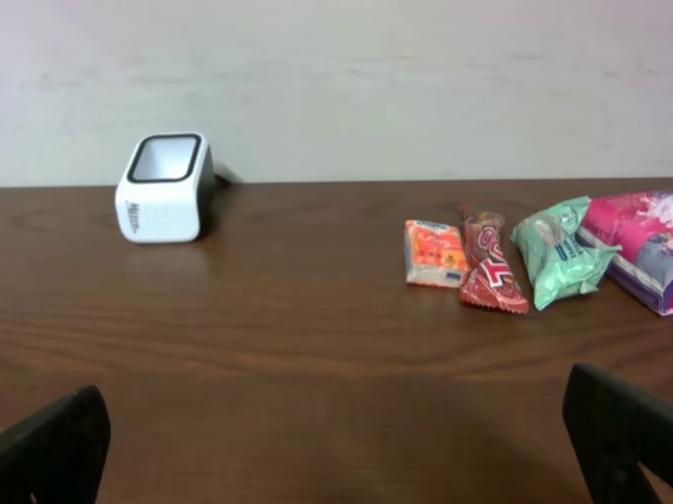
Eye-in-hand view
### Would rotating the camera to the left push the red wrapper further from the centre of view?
yes

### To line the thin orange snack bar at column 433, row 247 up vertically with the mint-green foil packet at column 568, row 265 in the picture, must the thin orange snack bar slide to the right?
yes

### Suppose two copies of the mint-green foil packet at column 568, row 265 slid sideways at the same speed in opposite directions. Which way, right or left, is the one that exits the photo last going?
left

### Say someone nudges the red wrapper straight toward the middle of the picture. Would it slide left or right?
left

